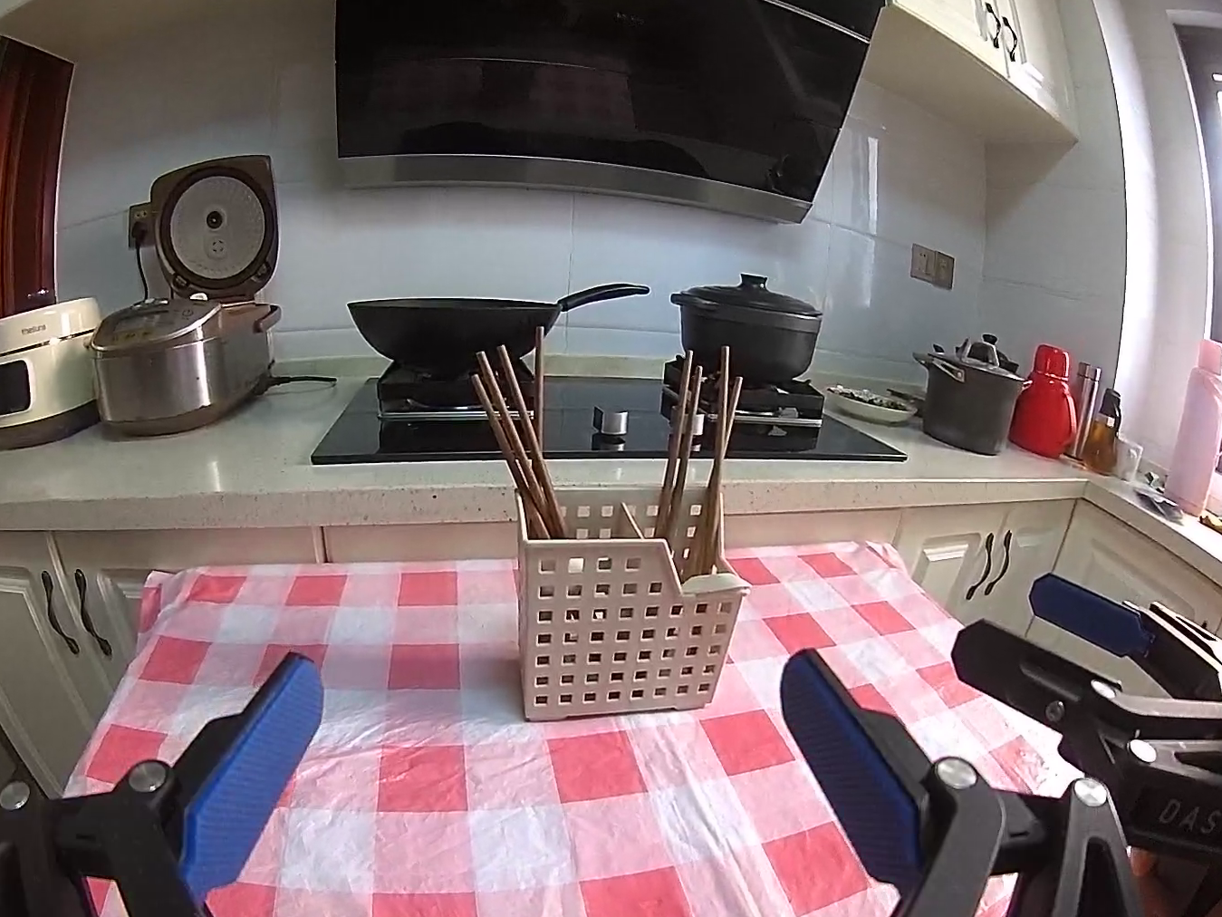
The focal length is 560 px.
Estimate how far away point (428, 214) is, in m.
0.94
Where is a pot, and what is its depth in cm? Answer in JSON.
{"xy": [768, 329], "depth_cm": 73.6}
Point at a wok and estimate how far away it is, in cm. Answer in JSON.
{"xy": [436, 337], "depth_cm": 67.7}
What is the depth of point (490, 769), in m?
0.33
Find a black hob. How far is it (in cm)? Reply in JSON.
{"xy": [360, 435], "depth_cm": 64.4}
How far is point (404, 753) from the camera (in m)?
0.34
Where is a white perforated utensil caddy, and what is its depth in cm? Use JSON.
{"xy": [611, 635], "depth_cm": 34.8}
